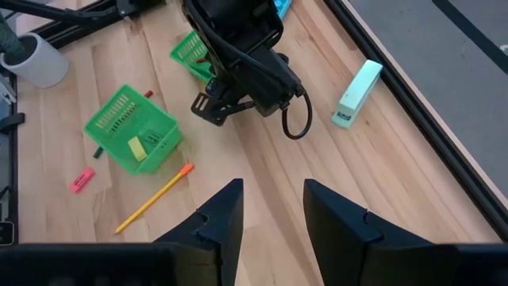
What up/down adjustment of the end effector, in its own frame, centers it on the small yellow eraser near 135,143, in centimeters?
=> down by 11.4 cm
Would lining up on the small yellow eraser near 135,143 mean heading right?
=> nope
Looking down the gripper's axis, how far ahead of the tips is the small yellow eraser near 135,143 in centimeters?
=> around 36.2 cm
